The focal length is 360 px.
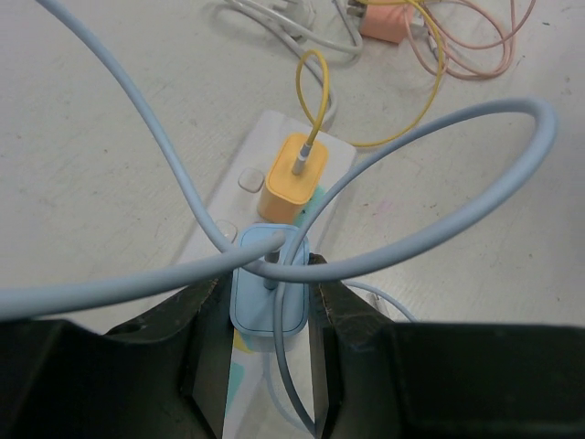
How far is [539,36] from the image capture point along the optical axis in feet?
1.22

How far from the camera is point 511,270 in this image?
279 millimetres

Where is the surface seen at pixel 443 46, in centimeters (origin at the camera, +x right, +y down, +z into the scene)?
(15.5, -17.3, 34.8)

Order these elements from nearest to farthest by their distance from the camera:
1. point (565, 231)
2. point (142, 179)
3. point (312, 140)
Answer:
point (312, 140) → point (142, 179) → point (565, 231)

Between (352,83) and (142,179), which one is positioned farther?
(352,83)

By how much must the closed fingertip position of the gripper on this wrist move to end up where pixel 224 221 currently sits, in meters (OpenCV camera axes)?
(-0.034, -0.018, 0.081)

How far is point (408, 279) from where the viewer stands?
10.47 inches

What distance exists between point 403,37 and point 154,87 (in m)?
0.23

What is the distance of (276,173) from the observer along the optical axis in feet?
0.65

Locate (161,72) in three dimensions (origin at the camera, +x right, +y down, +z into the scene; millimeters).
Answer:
(-104, -126, 299)

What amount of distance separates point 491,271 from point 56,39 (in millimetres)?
401

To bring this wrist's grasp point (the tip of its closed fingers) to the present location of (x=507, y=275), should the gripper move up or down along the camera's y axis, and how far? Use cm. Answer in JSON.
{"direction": "down", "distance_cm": 2.4}

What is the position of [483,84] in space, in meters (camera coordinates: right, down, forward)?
(0.190, -0.133, 0.341)

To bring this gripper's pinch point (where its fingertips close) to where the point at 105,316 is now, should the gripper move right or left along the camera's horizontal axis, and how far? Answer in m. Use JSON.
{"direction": "left", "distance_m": 0.111}

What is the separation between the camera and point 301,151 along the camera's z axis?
185mm

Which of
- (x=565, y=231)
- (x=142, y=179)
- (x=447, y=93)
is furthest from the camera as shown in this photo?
(x=447, y=93)

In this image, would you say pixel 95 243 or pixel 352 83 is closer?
pixel 95 243

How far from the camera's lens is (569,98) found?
1.144 ft

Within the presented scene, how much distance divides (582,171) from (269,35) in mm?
311

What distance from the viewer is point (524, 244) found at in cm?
28.8

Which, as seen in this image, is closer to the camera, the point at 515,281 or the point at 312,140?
the point at 312,140

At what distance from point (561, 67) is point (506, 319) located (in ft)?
0.90

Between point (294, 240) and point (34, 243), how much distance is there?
0.20 metres

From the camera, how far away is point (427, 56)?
34.4 centimetres

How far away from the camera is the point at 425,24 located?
34.8 centimetres

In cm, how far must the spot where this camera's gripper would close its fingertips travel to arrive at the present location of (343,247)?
12.8
